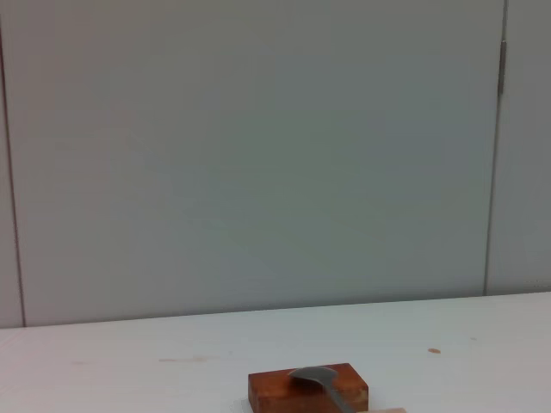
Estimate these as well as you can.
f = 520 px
Locate a grey wall with one point.
(259, 155)
How far away from the viewer does the spot at (459, 254) sit? A rough figure will do.
478 millimeters
The spot at (297, 34) and the spot at (424, 177): distance? A rough figure will do.
163 millimeters
